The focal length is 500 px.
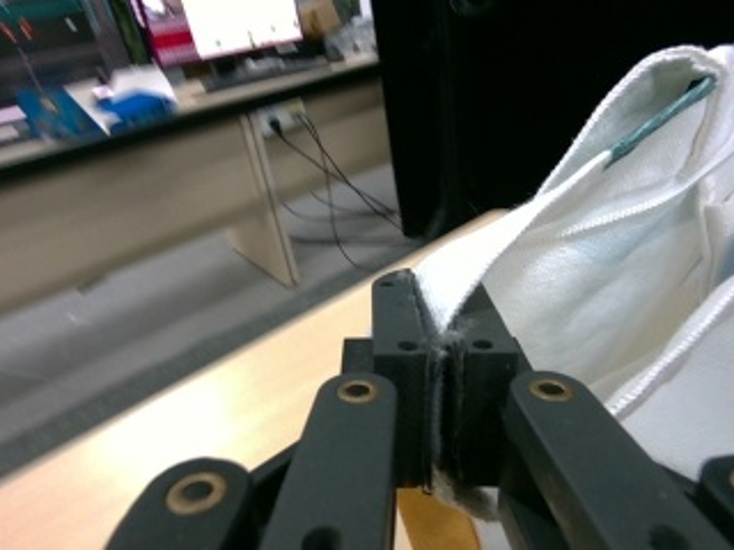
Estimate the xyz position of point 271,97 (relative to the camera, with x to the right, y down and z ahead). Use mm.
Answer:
(-310, -582, 1638)

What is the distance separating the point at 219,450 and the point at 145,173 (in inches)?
49.73

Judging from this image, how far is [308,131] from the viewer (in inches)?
70.96

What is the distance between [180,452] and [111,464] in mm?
63

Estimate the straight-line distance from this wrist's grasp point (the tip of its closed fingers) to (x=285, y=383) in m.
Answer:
0.43

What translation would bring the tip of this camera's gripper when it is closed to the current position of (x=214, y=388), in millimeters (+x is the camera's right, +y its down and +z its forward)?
(-172, 111, 412)

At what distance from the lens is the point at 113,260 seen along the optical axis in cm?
152.7

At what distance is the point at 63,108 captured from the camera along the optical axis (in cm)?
139.7

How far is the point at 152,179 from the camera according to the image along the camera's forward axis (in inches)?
59.83

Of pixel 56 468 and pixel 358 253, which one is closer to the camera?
pixel 56 468

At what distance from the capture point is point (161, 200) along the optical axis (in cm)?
155.5

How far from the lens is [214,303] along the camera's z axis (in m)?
2.01

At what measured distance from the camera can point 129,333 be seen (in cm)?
190.3

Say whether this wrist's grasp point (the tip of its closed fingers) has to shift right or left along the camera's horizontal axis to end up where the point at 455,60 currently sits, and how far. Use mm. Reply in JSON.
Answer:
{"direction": "right", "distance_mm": 209}

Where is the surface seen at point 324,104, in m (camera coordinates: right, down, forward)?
(-0.153, -0.623, 1.821)

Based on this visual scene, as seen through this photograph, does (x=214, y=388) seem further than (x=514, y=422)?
Yes

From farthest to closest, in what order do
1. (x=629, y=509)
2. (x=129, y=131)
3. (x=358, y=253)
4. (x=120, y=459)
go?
(x=358, y=253), (x=129, y=131), (x=120, y=459), (x=629, y=509)

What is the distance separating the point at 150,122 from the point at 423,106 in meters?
0.79

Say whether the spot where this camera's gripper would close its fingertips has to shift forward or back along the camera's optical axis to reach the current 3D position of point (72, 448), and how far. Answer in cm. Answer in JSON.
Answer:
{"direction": "forward", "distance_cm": 36.4}

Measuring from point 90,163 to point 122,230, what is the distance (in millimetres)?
209

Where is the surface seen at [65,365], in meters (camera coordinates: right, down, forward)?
(-1.056, 0.318, 1.772)

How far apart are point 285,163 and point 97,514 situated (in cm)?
151.0

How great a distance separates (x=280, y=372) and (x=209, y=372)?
8.1 centimetres

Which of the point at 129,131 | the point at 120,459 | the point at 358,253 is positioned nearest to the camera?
the point at 120,459

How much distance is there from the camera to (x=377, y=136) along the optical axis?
6.591 feet

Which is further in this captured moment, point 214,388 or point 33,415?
point 33,415

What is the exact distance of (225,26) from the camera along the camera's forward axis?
202.3 cm
